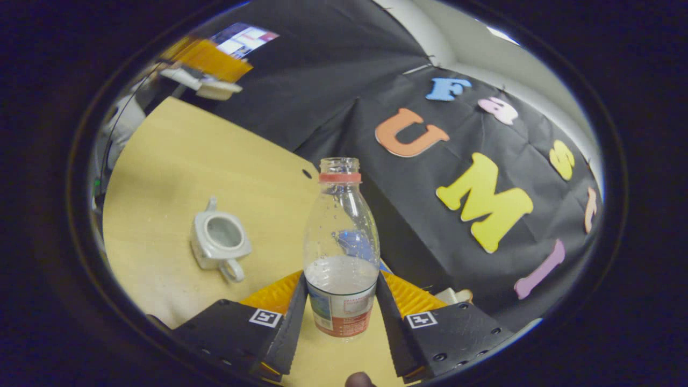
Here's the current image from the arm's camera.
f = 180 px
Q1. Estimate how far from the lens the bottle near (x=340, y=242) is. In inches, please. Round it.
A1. It's 4in away.

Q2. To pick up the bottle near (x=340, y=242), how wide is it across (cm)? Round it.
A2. Approximately 5cm.

